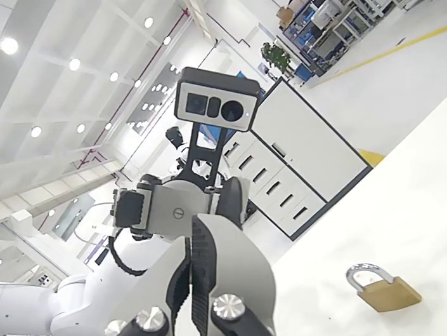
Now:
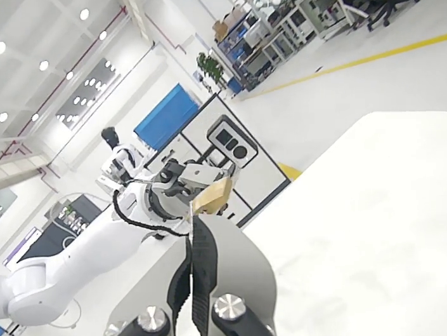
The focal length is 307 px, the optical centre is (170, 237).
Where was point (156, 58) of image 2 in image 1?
[220, 55]
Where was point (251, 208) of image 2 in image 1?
[326, 200]
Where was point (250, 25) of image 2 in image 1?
[317, 6]
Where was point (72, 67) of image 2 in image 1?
[140, 74]
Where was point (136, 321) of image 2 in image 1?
on the gripper
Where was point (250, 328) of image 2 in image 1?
on the gripper
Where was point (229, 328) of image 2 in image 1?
on the gripper
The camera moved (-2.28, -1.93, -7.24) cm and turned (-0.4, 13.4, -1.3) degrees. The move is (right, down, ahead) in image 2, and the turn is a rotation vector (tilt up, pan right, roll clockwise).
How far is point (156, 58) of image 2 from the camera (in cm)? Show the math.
In image 1: (220, 55)
Lens distortion: small
Corrected for the turn = (220, 55) rotated by (0.4, -13.4, 1.3) degrees = (152, 55)
Parallax in x = 152 - 156 = -4 px, too small to triangulate
Estimated depth ≈ 606.5 cm
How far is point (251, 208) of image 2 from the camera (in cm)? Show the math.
In image 1: (326, 200)
Lens distortion: small
Corrected for the turn = (326, 200) rotated by (0.4, -13.4, 1.3) degrees = (245, 203)
Parallax in x = 245 - 251 = -6 px, too small to triangulate
Estimated depth ≈ 244.2 cm
